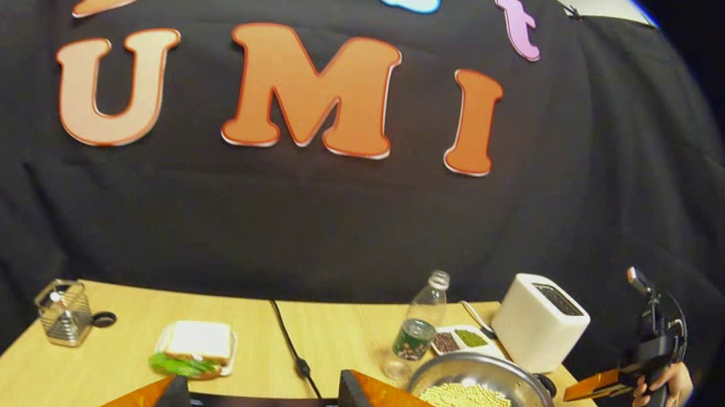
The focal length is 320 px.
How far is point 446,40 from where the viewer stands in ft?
1.939

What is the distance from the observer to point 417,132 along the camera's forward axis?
0.623m

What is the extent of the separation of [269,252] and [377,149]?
317 millimetres

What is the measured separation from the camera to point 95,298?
427mm

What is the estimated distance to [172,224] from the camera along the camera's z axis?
0.540 m

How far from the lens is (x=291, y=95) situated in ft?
1.759

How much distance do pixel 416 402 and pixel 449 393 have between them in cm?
43.0

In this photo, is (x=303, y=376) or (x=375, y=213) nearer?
(x=303, y=376)

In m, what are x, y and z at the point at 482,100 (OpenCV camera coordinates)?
(0.285, -0.257, 0.644)

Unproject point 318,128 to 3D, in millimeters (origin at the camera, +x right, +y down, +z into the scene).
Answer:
(-74, -158, 570)

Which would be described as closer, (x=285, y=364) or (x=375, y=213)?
(x=285, y=364)

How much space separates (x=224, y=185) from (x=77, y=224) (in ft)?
1.176

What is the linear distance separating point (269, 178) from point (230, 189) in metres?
0.078

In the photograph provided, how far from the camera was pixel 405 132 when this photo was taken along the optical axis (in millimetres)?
616

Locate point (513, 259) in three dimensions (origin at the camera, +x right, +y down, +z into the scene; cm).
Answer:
(43.1, 15.5, 80.1)

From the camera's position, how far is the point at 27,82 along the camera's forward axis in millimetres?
347

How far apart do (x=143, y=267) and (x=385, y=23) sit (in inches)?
30.80

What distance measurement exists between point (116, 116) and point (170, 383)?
59.2 centimetres

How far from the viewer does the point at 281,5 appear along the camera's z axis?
1.601 feet

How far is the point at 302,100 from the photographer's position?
545mm
